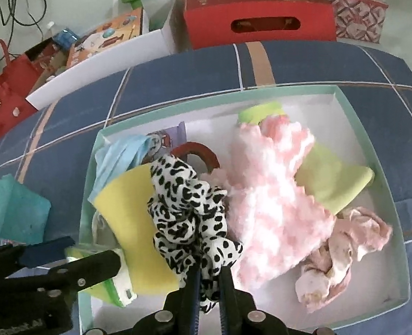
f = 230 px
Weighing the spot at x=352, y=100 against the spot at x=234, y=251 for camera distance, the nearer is the spot at x=234, y=251.
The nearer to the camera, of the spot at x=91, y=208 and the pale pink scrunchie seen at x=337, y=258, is the pale pink scrunchie seen at x=337, y=258.
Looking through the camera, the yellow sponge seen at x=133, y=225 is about 0.157 meters away.
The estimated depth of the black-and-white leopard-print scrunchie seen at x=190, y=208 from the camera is 0.125 meters.
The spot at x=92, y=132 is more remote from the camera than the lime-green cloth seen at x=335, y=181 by 0.140 meters.
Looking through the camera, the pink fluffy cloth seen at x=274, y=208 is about 0.135 meters away.
